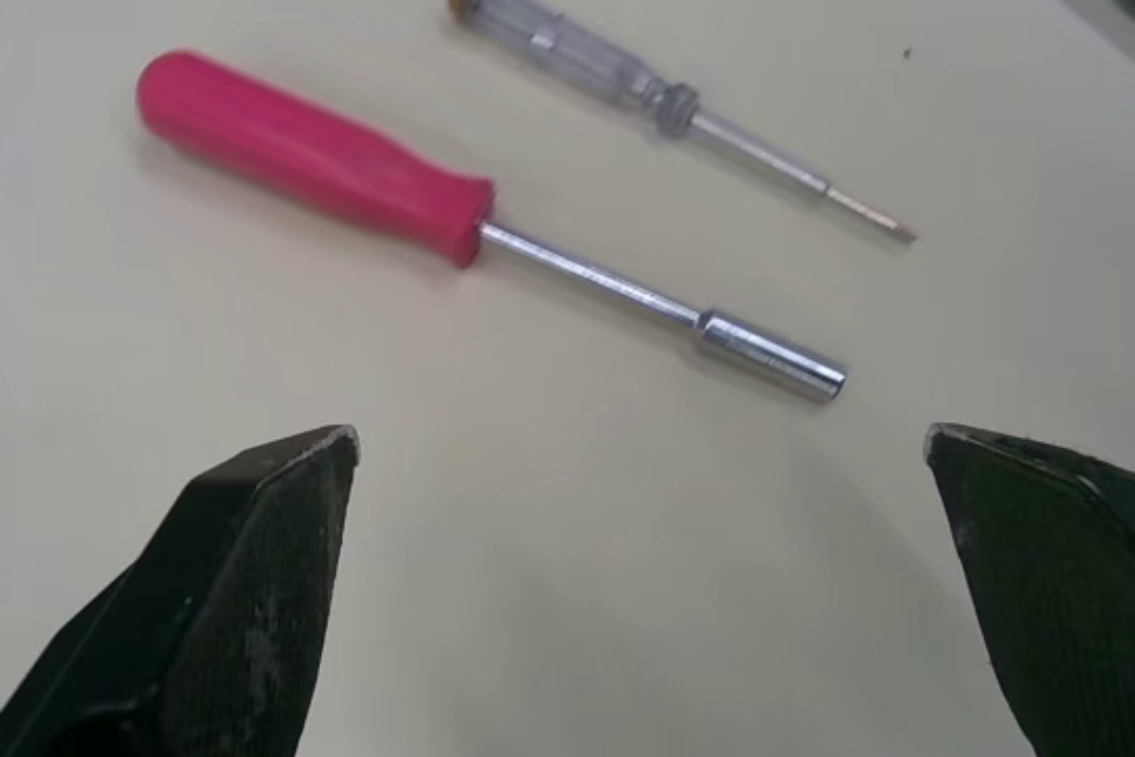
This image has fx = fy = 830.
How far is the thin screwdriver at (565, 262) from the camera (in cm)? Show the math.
Physical size ≈ 17.4 cm
Edges: (139, 80), (842, 381)
Size in the image = √((842 - 139)² + (381 - 80)²) = 765 px
Distance = focal length × physical size / size in the image = 830 × 17.4 / 765 = 18.9 cm
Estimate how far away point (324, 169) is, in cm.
18.4
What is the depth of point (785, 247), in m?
0.203
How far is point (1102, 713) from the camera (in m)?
0.069
